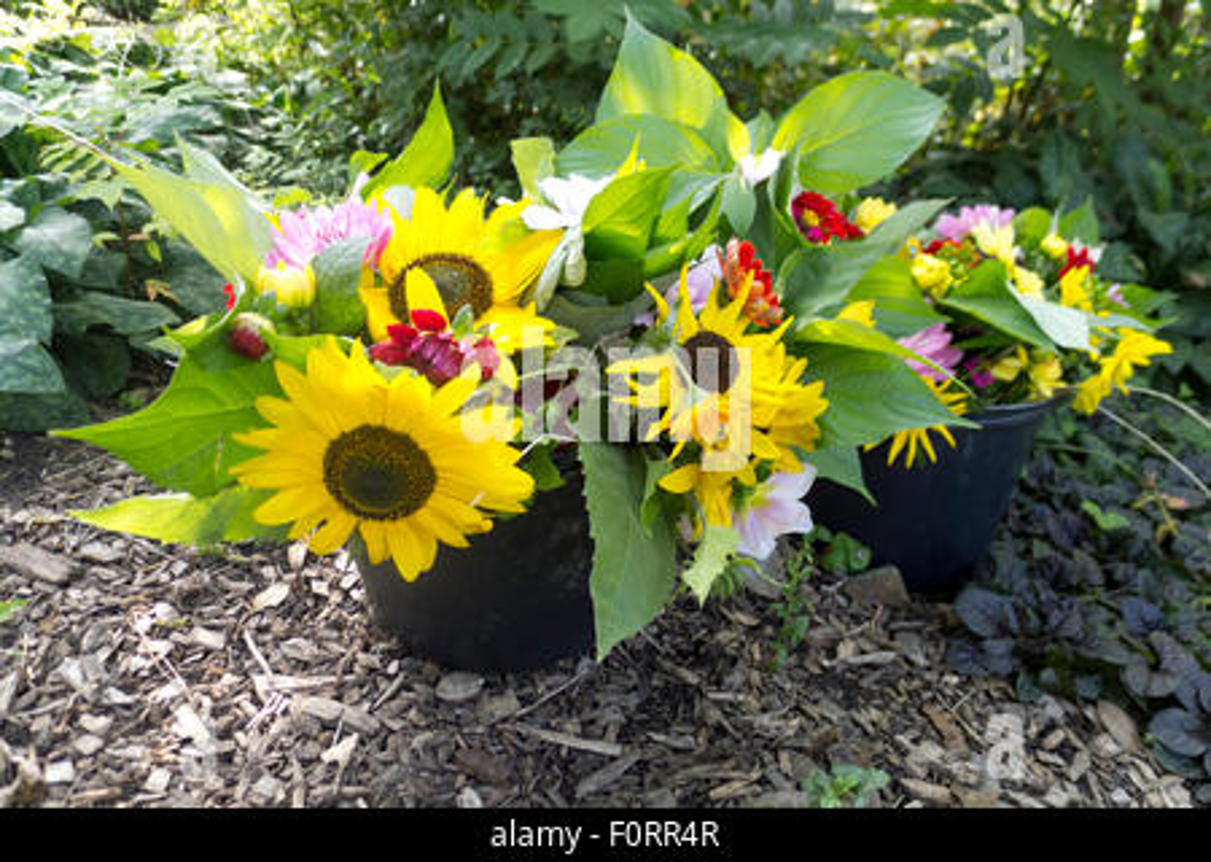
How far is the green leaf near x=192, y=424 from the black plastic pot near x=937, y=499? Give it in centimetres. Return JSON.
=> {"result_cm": 63.3}
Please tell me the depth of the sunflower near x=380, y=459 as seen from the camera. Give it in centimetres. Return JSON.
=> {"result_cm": 57.6}
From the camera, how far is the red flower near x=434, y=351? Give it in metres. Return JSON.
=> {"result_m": 0.580}
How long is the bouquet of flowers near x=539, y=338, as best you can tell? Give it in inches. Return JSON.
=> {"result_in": 19.0}
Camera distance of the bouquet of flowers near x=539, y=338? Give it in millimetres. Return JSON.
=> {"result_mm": 610}
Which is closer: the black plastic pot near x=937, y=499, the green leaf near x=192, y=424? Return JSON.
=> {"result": "green leaf"}
